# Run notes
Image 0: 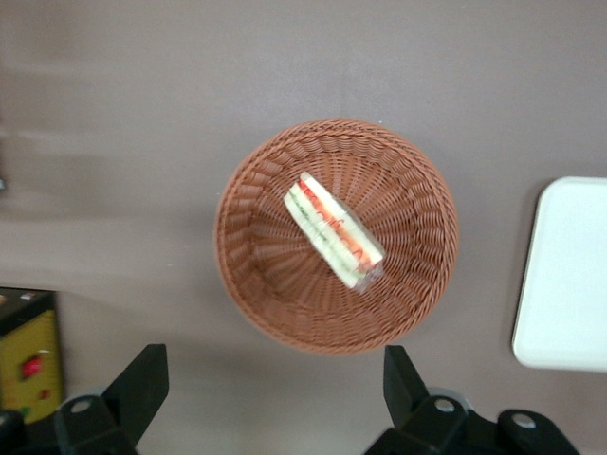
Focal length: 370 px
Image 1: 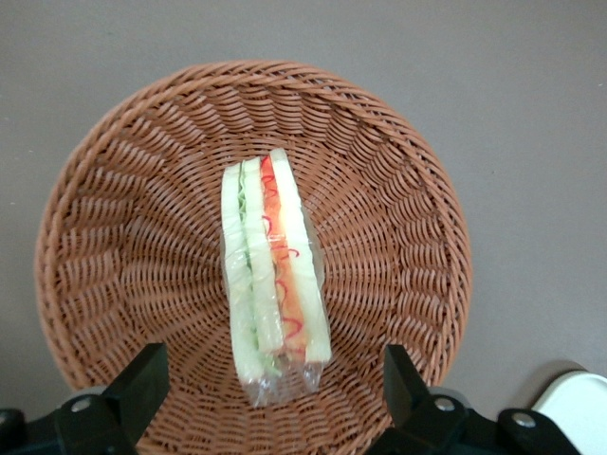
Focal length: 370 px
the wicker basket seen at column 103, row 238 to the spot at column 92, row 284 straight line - 3.5 cm
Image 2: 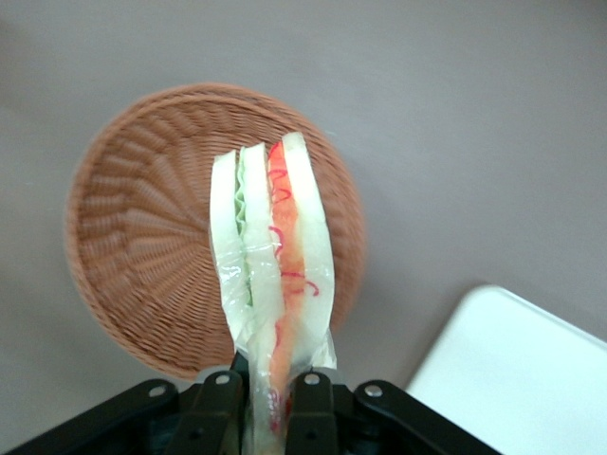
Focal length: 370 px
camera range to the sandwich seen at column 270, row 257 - 15.1 cm
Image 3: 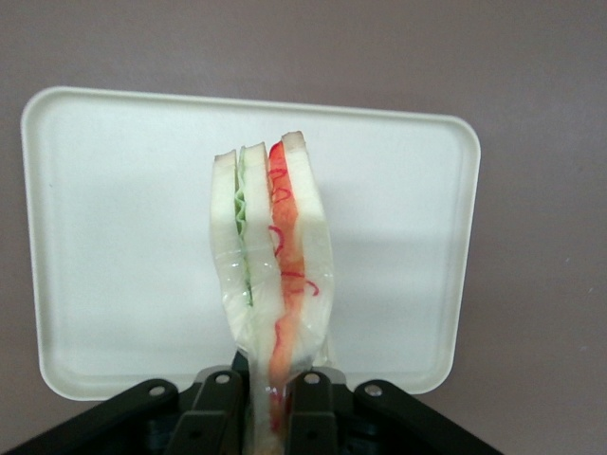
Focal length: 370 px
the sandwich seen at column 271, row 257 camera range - 14.7 cm
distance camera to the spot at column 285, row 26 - 30.2 cm
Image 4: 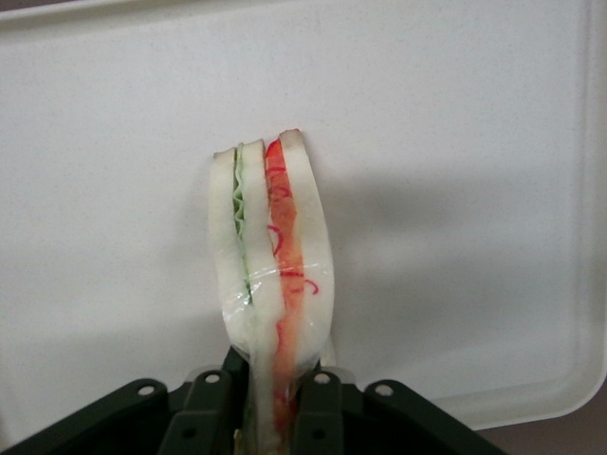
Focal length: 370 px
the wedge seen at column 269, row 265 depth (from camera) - 14.4 cm
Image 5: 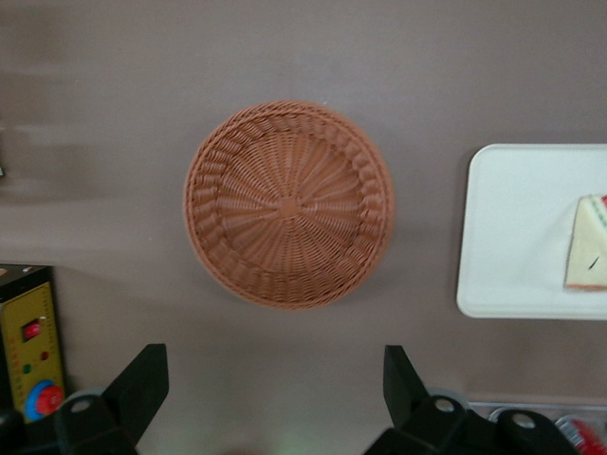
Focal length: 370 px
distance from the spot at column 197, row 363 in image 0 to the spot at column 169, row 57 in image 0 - 42.6 cm
